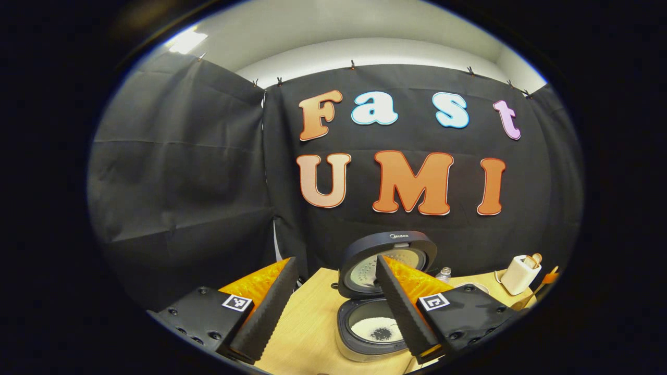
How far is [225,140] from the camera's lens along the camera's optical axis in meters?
0.725

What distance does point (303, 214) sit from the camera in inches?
40.36

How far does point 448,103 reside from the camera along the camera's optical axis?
1.940 feet

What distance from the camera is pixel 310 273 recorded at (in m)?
1.086

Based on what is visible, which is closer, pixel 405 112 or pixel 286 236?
pixel 405 112

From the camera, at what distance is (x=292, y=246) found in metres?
1.069

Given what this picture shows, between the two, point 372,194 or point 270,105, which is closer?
point 372,194

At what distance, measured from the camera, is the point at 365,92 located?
2.484 ft

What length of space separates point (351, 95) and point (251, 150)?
0.703 meters

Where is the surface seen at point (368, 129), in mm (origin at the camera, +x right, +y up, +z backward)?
(171, 340, -766)

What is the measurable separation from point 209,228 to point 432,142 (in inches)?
44.84

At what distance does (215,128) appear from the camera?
0.658 meters

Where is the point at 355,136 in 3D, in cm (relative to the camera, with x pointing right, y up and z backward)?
(10.7, 30.9, -79.3)

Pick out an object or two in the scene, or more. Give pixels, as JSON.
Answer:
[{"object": "bench", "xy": [307, 323]}, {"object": "rice cooker", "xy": [383, 291]}]

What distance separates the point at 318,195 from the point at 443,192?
643mm

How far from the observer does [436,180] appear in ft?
2.147

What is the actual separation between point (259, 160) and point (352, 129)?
620 mm

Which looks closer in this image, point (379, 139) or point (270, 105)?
point (379, 139)
